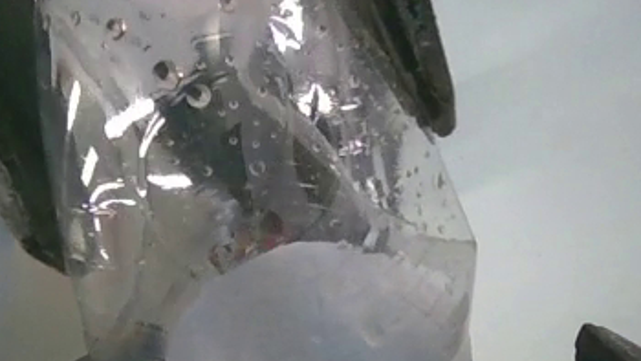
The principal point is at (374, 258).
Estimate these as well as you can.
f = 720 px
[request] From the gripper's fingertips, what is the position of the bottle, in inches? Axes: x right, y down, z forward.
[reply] [-0.4, -0.7, -2.5]
